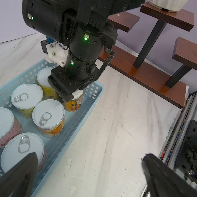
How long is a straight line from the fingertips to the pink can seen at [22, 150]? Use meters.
0.194 meters
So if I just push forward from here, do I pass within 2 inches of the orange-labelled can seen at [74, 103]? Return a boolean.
False
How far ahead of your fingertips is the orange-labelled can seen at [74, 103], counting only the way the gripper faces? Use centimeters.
21.2 centimeters
